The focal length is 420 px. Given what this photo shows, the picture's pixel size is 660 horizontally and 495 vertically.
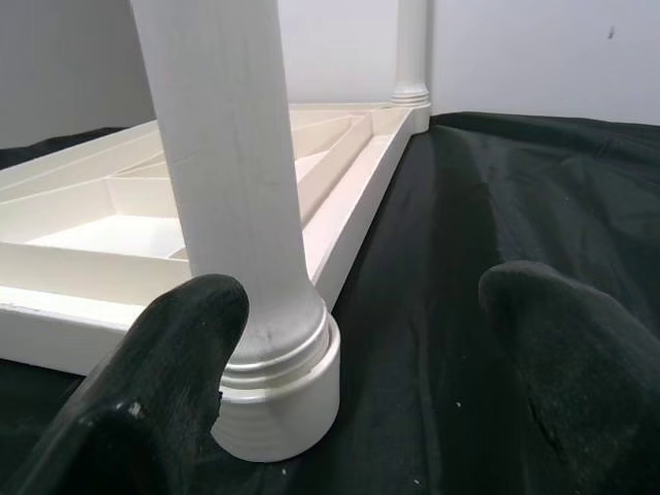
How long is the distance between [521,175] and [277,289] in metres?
0.382

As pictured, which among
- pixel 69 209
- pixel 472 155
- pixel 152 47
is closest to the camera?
pixel 152 47

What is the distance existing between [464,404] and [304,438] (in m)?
0.067

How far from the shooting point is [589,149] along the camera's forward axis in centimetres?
49.6

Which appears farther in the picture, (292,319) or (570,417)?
(292,319)

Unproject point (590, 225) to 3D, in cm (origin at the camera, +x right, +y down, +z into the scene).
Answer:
(19.8, -1.3, 31.5)

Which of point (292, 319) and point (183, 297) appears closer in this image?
point (183, 297)

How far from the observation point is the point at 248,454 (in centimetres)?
14.6

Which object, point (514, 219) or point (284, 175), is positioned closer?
point (284, 175)

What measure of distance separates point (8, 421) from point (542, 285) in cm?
20.7

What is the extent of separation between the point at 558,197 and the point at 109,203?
39.5cm

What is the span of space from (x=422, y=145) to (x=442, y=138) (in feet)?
0.138

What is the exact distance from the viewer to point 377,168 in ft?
1.161

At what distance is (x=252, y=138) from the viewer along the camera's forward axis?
10.9 centimetres

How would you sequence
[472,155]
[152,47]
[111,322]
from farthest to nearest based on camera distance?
[472,155] > [111,322] > [152,47]

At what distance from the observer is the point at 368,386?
0.593ft

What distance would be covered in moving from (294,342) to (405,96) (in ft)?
1.658

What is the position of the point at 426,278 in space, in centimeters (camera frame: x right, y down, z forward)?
(6.2, 2.3, 26.7)

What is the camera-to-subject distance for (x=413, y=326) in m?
0.220

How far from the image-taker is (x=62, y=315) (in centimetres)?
16.5

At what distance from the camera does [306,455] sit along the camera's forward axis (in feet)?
0.494

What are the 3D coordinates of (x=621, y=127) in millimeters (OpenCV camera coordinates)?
(358, -142, 510)

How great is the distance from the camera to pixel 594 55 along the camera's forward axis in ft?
1.619
